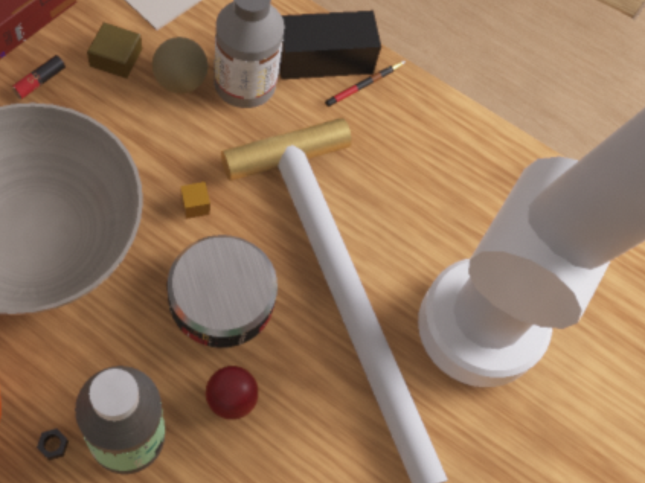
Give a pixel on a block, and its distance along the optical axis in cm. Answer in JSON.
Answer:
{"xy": [330, 44], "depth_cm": 78.3}

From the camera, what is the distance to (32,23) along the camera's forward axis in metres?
0.787

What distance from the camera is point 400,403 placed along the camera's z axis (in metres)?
0.670

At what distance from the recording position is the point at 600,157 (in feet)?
1.587

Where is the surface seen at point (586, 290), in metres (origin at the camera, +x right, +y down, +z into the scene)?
(0.157, 0.029, 0.548)

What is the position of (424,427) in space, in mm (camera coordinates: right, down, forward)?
(77, 142, 690)

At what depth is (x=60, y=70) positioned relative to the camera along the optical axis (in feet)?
2.556

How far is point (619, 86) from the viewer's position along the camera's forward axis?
191.4 cm

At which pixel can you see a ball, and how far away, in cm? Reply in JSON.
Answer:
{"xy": [232, 392], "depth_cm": 64.2}

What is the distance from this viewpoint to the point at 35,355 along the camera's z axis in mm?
674

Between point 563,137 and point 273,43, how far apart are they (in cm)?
123.1

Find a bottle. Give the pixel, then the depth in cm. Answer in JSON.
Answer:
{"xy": [121, 419], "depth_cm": 55.7}

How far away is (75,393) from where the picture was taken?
665mm

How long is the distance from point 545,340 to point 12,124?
17.93 inches

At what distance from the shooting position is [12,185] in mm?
726

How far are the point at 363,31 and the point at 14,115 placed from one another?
0.311 m
